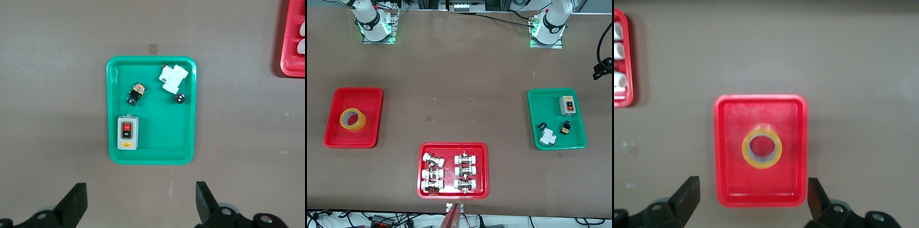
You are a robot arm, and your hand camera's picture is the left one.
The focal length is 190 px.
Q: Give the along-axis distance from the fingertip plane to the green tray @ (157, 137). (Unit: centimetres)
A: Roughly 42.8 centimetres.
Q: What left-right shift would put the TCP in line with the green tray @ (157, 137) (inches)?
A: My estimate is 0.8 inches to the right.
